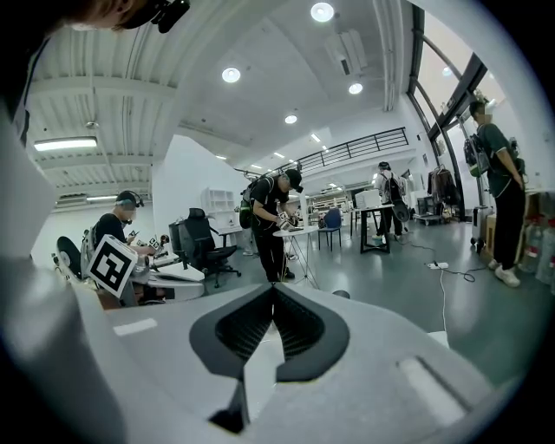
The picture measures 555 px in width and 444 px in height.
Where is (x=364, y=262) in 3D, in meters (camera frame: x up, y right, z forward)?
(-0.608, 1.225, 1.577)

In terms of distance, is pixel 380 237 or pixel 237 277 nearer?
pixel 237 277

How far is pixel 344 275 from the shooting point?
4.564ft

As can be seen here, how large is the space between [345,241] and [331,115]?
5.79m

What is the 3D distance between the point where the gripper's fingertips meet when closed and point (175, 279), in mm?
226

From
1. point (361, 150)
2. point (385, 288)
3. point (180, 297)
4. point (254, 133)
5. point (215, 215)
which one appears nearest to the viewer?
point (180, 297)

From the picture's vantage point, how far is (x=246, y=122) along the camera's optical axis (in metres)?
5.30

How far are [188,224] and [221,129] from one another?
19.460 feet

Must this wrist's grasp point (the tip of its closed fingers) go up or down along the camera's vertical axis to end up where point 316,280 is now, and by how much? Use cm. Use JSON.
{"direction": "down", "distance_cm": 67.5}

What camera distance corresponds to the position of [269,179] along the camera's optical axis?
137.6cm

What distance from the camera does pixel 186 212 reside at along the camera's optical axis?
9.255 feet

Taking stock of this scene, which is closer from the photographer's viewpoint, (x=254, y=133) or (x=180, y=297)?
(x=180, y=297)

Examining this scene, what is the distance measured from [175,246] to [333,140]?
7071mm

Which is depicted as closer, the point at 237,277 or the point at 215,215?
the point at 237,277

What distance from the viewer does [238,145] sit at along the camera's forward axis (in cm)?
685.6

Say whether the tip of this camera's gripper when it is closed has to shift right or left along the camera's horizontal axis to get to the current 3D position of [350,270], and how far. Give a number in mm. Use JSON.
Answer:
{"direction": "right", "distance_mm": 935}

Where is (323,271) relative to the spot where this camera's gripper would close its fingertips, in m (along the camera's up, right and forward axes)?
(-0.648, 0.629, 1.496)

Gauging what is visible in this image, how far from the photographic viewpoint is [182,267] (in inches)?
43.23

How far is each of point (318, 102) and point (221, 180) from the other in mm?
5063

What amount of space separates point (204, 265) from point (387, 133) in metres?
7.39

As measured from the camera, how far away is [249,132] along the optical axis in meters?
6.01

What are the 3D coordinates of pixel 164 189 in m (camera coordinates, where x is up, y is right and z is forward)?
(0.559, -2.139, 2.014)

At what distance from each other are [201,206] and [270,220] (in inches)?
110.54

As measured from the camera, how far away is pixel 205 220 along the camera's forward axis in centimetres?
212.2

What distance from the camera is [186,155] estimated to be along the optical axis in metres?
2.94

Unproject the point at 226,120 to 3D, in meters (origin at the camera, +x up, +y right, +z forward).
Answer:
(4.473, -2.259, 4.896)

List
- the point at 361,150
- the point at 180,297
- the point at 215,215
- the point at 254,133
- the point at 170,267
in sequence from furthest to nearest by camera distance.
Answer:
the point at 254,133
the point at 361,150
the point at 215,215
the point at 170,267
the point at 180,297
